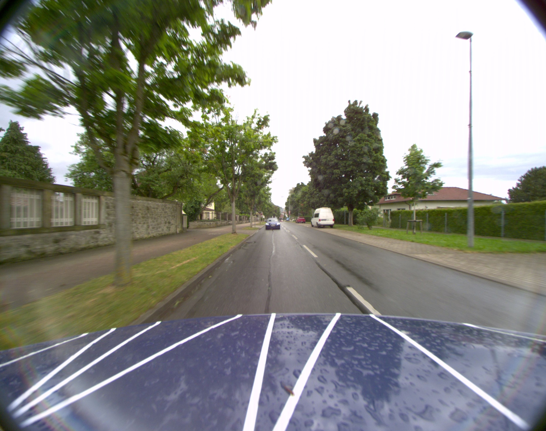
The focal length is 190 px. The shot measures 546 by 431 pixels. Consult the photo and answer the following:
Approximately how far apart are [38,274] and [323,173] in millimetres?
21847

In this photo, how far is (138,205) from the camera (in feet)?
33.9

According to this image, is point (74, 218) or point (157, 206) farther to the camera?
point (157, 206)

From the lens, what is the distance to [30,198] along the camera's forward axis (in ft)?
19.6

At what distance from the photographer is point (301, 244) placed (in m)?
11.0

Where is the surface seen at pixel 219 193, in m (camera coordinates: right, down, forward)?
(-7.20, -3.24, 25.37)

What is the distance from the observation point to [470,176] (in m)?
7.59

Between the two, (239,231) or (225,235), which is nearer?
(225,235)

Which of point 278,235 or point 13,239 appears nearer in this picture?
point 13,239

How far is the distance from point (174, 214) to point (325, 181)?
53.0ft

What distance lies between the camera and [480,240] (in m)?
10.3

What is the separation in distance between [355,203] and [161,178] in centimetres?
1938

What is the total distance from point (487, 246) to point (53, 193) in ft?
55.7

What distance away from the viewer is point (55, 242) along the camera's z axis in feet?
21.2

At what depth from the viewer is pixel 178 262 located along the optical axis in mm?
6335

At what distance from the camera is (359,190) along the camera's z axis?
779 inches

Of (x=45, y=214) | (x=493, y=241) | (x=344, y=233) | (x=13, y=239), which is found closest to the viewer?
(x=13, y=239)

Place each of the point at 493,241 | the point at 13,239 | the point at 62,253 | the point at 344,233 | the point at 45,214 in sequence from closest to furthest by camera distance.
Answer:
the point at 13,239
the point at 45,214
the point at 62,253
the point at 493,241
the point at 344,233

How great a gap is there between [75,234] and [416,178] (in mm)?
16969

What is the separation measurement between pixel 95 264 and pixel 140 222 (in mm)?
4956

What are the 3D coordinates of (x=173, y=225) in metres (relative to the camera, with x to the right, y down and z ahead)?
(-7.34, 0.54, 14.01)

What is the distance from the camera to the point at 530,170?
39903 millimetres

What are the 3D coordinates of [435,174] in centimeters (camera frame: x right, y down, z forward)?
(996, -267, 1185)
